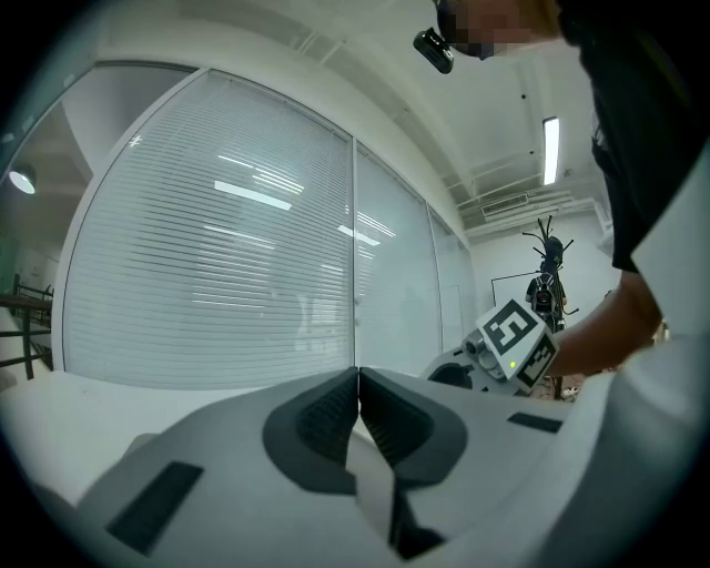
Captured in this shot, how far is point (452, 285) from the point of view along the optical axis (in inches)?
71.67

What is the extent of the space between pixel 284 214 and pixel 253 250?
0.680 ft

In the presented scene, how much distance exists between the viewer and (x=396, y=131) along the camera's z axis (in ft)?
5.705

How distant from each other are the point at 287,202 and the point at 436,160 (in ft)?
9.308

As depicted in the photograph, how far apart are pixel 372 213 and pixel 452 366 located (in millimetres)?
997

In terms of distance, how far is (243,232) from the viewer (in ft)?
1.686

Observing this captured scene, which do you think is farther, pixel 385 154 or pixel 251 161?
pixel 385 154

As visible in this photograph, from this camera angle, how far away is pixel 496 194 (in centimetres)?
246.4

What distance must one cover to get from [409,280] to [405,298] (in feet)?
0.542

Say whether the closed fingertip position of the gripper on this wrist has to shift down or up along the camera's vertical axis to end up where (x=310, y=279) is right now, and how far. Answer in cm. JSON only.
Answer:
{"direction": "up", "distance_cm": 7.6}

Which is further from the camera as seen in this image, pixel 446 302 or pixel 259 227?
pixel 446 302

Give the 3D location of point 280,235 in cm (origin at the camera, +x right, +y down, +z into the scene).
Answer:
(-29.0, -19.2, 61.1)

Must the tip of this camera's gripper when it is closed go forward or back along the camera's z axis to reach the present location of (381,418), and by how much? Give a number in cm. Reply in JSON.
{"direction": "back", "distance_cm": 3.4}

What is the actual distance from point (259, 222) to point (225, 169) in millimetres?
265

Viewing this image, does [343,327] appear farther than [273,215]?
Yes

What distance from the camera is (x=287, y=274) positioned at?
2.006 ft

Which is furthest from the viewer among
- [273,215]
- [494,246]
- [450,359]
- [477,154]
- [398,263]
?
[494,246]

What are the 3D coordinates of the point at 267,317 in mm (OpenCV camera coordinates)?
(-299, 116, 537)

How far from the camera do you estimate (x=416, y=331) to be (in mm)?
1150

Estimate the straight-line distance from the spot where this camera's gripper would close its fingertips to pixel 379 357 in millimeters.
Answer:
835

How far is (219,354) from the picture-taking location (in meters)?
0.406

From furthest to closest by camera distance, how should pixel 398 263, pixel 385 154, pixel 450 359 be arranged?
pixel 385 154, pixel 398 263, pixel 450 359

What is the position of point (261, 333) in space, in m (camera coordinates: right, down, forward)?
(-0.314, 0.165, 0.512)

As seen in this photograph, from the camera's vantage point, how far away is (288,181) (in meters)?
0.664

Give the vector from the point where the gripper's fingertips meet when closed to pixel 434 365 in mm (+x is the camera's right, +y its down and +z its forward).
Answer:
(140, 97, 165)

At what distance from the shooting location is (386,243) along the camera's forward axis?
1076 millimetres

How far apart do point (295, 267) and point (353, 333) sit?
0.394 metres
